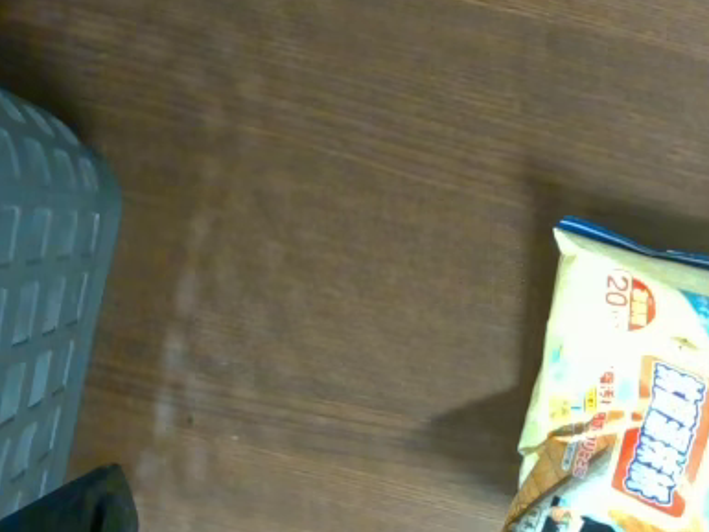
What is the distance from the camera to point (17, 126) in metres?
0.267

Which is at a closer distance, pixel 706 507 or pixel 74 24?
pixel 706 507

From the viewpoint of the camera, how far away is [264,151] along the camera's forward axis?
0.361 meters

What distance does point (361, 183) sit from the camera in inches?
13.94

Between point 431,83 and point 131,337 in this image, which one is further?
point 131,337

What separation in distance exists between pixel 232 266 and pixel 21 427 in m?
0.132

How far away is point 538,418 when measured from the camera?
32.5 centimetres

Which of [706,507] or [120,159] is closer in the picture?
[706,507]

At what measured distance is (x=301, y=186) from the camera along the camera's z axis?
0.359 meters

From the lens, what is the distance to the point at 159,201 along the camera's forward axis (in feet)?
1.219

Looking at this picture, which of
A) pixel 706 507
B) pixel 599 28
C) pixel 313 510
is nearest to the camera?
pixel 706 507

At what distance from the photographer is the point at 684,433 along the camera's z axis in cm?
29.3

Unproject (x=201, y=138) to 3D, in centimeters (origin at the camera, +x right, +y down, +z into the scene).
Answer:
(-8.8, -7.4, 36.6)

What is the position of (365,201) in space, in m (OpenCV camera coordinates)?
(0.007, -0.038, 0.354)

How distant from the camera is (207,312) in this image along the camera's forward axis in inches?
14.59

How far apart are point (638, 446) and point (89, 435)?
32.3cm

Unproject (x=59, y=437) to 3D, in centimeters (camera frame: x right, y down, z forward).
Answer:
(-16.5, 9.7, 35.7)

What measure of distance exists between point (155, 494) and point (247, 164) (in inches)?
8.24

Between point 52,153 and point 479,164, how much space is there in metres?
0.215

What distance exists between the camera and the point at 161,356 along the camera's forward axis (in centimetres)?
37.6

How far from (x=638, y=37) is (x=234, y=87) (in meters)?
0.235

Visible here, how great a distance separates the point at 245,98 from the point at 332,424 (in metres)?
0.199

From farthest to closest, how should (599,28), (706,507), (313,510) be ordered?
(313,510) > (599,28) > (706,507)
